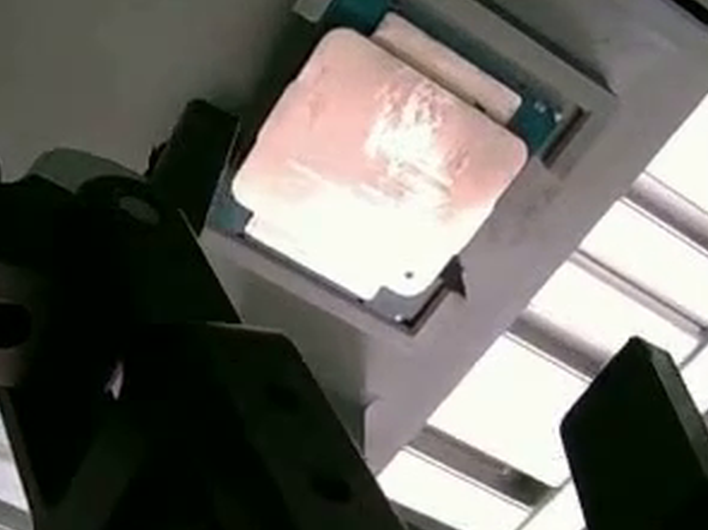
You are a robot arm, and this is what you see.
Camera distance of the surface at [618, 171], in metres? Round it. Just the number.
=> 0.19
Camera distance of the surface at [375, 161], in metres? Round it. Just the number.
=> 0.17
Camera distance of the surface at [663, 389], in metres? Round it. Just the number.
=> 0.14
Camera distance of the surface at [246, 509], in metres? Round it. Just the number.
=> 0.08
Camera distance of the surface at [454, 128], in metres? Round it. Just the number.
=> 0.17
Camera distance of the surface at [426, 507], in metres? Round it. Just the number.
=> 0.24
